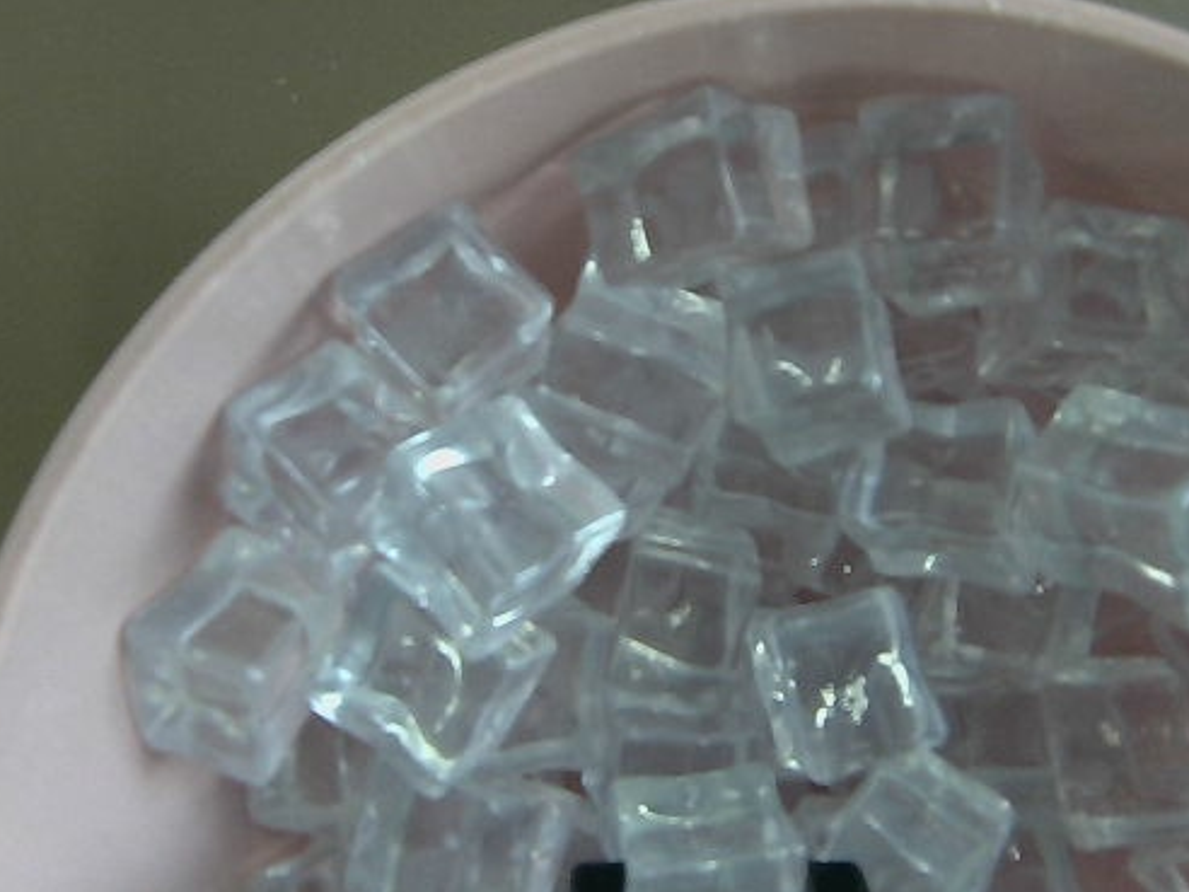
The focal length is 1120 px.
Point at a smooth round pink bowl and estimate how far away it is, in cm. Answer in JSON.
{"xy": [1146, 117], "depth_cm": 13.5}
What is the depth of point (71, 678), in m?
0.137
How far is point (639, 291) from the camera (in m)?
0.154
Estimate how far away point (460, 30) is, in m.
0.213
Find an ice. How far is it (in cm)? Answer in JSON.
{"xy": [808, 339], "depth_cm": 15.6}
